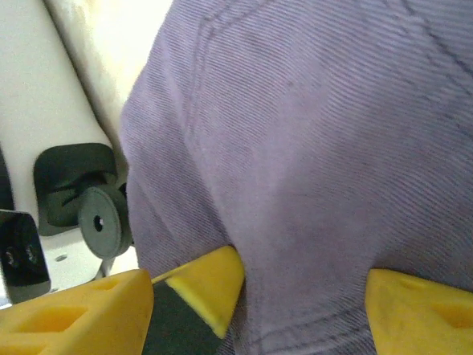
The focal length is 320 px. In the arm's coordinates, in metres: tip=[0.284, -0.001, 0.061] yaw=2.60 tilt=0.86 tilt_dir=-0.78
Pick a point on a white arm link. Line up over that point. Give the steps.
White arm link: pixel (56, 130)
Spot straight below the gripper: (318, 251)
Error right in the picture: about -0.245 m
Error up in the picture: about 0.019 m
Picture right, in the arm's axes = (cos(yaw), sin(yaw)) = (cos(2.60), sin(2.60)) = (-0.857, 0.516)
Picture up, in the arm's axes = (-sin(yaw), cos(yaw)) = (-0.516, -0.857)
Move = error right * picture right + error up * picture up = -0.245 * (-0.857, 0.516) + 0.019 * (-0.516, -0.857) = (0.200, -0.143) m
New position = tip + move = (0.284, -0.001) + (0.200, -0.143) = (0.484, -0.144) m
Distance to move = sqrt(0.200^2 + (-0.143)^2) = 0.246 m
Lined up already (within 0.02 m)? 0.246 >= 0.02, so no
